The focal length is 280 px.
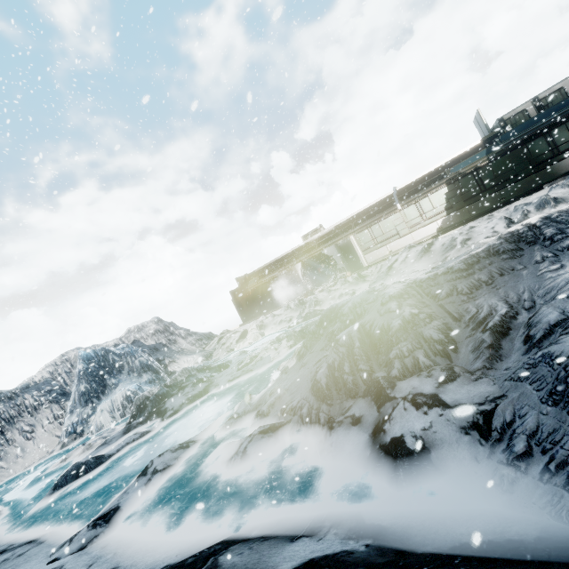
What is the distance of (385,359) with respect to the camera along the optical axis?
5234mm

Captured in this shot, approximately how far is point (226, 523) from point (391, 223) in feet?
66.2

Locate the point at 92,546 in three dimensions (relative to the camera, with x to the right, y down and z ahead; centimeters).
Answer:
(-341, 464, 504)

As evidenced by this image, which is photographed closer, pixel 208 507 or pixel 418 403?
pixel 418 403

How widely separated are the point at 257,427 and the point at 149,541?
2699mm

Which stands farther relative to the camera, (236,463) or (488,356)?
(236,463)

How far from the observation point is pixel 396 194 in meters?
21.2

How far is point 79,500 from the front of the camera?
816 centimetres

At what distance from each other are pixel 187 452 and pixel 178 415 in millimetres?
4412

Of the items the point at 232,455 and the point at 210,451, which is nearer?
the point at 232,455

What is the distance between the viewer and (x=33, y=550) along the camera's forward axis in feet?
18.7

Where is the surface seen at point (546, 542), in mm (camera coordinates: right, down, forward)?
(2031, 2004, 2207)

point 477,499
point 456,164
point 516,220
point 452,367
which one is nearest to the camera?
point 477,499

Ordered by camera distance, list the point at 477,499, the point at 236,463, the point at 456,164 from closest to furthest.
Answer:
1. the point at 477,499
2. the point at 236,463
3. the point at 456,164

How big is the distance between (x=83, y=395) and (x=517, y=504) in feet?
76.6

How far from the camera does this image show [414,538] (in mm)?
2680

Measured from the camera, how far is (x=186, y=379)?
1412 cm

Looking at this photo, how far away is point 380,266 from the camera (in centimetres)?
1964

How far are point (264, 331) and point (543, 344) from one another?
18.6m

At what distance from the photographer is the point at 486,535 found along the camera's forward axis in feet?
8.05

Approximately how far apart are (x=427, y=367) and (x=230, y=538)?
3.67m

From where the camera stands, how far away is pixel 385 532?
2852 millimetres

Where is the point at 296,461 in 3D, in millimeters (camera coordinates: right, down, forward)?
(204, 3010, 4828)
